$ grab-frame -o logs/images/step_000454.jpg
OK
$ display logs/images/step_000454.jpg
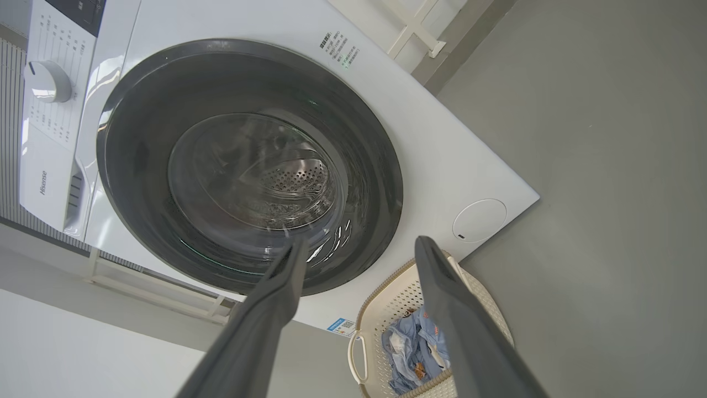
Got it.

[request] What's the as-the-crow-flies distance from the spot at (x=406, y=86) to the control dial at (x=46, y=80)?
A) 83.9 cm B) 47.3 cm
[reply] B
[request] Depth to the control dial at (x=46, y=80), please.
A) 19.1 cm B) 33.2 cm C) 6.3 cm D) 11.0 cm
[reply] B
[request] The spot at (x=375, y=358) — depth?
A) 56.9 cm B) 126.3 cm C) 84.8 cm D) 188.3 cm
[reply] A
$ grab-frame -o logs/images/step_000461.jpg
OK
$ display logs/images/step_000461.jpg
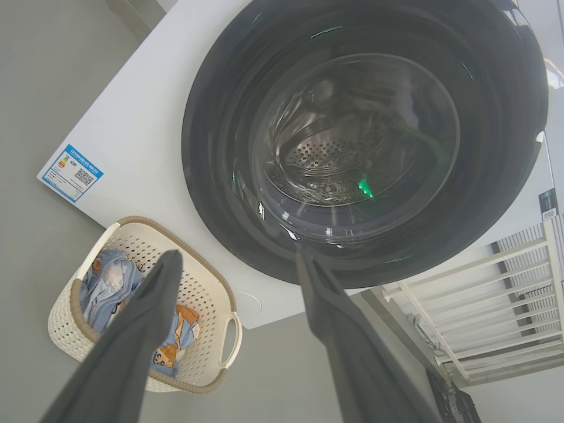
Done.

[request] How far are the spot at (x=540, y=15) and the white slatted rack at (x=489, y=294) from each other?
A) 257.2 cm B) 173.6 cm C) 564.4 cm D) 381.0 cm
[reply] B
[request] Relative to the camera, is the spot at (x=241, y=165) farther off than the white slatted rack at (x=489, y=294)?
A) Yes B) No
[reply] B
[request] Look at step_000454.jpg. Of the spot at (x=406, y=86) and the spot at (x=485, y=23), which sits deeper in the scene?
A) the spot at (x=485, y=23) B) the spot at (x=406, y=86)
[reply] A
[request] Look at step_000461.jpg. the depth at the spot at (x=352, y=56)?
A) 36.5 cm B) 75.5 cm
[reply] A
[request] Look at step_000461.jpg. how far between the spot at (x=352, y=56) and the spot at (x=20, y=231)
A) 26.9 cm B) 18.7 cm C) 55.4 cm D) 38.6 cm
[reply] C
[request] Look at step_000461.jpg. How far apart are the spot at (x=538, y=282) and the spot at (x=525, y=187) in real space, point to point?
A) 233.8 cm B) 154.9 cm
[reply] B
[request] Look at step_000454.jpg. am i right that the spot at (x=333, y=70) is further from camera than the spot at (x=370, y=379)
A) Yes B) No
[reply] B
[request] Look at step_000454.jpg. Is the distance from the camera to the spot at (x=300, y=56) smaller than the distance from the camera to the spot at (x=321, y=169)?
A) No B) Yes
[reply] B
